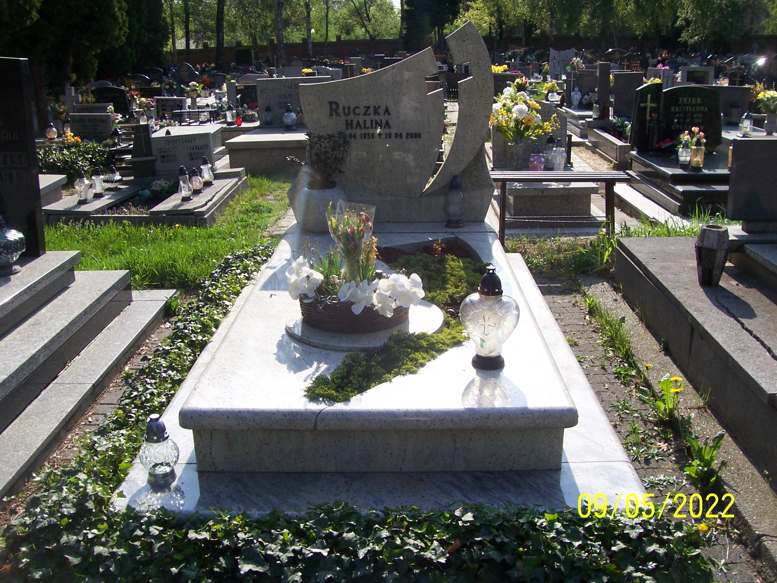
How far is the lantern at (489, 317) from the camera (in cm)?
229.9
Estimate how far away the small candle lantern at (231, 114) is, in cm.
900.0
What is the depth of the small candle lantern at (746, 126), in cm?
686.2
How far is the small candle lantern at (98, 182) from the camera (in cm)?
657.0
